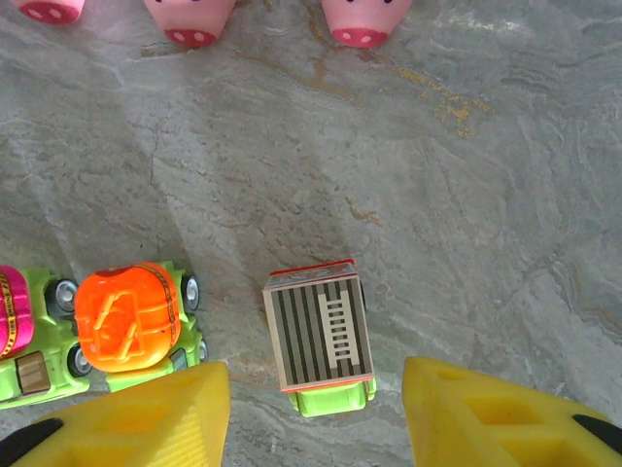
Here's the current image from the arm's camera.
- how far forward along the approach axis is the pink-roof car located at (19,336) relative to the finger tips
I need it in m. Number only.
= 0.022
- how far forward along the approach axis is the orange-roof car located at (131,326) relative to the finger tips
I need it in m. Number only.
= 0.013
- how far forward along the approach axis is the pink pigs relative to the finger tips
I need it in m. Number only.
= 0.065
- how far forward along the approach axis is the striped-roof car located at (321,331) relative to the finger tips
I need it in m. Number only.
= 0.010
